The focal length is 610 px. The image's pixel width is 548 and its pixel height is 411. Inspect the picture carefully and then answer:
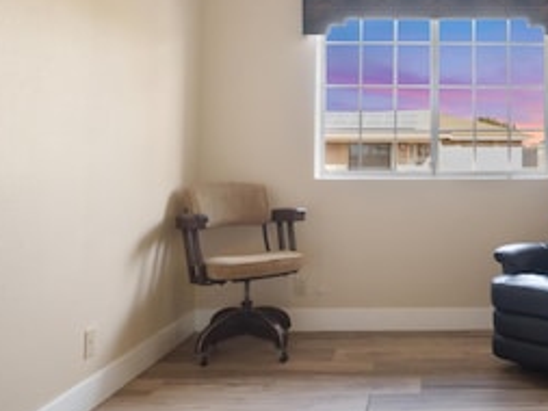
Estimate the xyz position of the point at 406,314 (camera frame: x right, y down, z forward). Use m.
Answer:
(0.86, 0.69, 3.91)

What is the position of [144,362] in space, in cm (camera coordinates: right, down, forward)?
(-60, 77, 353)

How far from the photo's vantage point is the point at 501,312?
3.05 meters

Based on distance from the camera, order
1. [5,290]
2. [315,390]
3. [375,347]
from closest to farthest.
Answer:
[5,290] < [315,390] < [375,347]

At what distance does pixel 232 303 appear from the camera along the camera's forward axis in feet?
13.6

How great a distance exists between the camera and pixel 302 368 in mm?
3364

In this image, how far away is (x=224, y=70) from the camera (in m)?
4.10

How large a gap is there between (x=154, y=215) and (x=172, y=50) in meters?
0.94

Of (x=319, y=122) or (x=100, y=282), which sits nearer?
(x=100, y=282)

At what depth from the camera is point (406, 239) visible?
390 cm

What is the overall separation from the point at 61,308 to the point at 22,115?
80cm

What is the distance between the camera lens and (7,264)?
2.44m

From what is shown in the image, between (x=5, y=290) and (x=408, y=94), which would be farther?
(x=408, y=94)

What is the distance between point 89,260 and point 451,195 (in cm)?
208

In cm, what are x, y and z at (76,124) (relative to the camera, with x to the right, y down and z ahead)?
(-77, -36, 280)

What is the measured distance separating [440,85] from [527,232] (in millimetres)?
1124

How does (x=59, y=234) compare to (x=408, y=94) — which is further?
(x=408, y=94)

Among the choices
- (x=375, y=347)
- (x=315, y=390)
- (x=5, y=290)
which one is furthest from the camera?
(x=375, y=347)

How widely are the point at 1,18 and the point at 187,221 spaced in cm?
150

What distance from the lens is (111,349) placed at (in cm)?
320

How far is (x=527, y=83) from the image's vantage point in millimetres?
3756

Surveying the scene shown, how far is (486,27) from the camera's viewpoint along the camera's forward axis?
378 cm

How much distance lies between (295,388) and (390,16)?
227 cm
